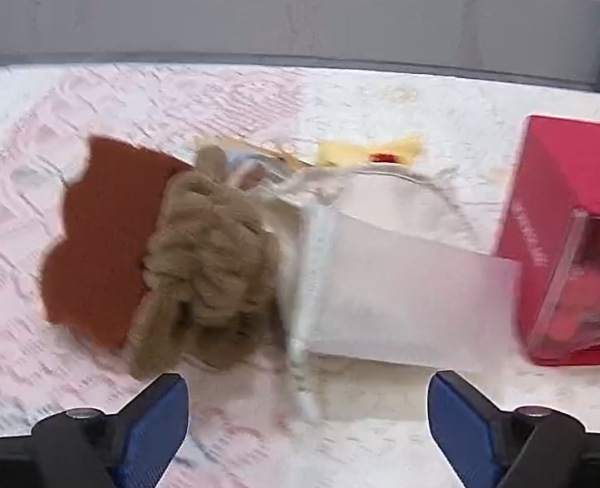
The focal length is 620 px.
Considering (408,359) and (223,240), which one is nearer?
(223,240)

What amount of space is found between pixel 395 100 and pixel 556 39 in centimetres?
138.5

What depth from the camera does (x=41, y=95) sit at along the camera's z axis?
629 mm

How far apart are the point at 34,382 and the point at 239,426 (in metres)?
0.121

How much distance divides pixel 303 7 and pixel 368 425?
1603 mm

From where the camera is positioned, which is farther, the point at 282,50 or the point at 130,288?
the point at 282,50

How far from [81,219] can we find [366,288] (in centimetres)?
16.7

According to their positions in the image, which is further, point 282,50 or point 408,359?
point 282,50

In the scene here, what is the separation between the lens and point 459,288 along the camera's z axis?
0.351 metres

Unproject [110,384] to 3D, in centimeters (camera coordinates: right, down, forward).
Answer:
(-10.6, 7.8, 33.0)

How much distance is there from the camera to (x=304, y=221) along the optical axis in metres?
0.335

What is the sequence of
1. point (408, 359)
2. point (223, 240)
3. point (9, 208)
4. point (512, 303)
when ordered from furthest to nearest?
point (9, 208) > point (512, 303) > point (408, 359) > point (223, 240)

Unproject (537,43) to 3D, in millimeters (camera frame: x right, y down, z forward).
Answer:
(737, -623, 1764)

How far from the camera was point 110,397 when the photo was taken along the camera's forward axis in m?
0.322

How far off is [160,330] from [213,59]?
165.7cm

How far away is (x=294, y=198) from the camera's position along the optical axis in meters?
0.347

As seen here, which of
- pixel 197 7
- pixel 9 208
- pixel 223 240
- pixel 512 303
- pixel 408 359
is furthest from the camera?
pixel 197 7

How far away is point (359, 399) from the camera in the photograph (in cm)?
33.8

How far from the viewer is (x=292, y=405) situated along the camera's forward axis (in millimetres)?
334

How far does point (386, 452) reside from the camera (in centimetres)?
30.9

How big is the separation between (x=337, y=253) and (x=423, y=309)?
57 millimetres

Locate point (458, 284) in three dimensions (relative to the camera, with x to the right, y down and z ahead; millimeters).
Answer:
(91, 24, 351)

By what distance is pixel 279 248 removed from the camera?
0.329 metres
